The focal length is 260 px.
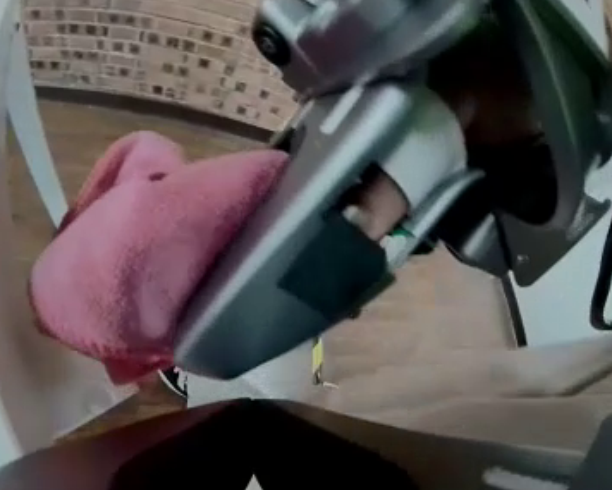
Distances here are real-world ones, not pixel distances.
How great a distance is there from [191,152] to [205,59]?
15.85 inches

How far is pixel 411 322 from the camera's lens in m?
1.301

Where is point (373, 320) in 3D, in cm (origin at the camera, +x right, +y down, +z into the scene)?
(31.5, 33.6, 116.0)

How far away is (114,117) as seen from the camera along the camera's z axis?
36.99 inches

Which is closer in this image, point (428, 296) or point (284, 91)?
point (284, 91)

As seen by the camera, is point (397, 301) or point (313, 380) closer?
point (313, 380)

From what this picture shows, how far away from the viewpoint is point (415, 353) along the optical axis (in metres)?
1.219

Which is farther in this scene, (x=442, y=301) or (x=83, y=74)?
(x=442, y=301)

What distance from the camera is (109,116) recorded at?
932 millimetres

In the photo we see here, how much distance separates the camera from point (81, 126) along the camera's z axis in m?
0.833

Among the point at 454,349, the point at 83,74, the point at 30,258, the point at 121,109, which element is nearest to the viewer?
the point at 30,258

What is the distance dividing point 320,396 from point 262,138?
1225mm

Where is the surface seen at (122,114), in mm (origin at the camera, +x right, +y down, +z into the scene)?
(-820, -649, 973)

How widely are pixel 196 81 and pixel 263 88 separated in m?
0.295

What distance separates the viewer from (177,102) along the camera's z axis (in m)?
1.041

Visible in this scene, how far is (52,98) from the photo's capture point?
2.599 ft

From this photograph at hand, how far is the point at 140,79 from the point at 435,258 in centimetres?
193.6

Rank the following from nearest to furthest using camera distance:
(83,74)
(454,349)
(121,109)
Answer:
(83,74), (121,109), (454,349)

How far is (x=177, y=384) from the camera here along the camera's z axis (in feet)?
1.990

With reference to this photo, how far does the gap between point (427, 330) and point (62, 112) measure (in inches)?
83.46

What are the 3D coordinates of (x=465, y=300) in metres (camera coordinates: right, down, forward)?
(1.118, 0.354, 1.720)

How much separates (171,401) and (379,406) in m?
0.821

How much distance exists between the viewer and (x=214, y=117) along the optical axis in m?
1.153
